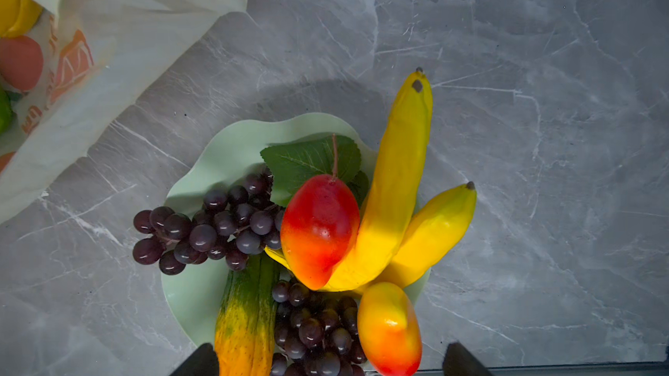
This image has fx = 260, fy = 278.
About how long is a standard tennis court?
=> A standard tennis court is about 23.8 metres long.
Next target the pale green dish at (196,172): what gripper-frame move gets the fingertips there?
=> left: 10.4cm, then up: 2.0cm, then forward: 13.3cm
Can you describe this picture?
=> A wavy-edged green plate piled with colourful fruit sits on a grey marbled surface, with a bag lying nearby.
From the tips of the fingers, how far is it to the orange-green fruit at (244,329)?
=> around 13.4cm
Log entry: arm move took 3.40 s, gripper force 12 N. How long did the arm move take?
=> The arm move took 3.40 s.
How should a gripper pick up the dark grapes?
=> Gently, by the middle of the bunch.
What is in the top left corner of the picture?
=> It is a whitish bag with orange printing and some colourful items inside.
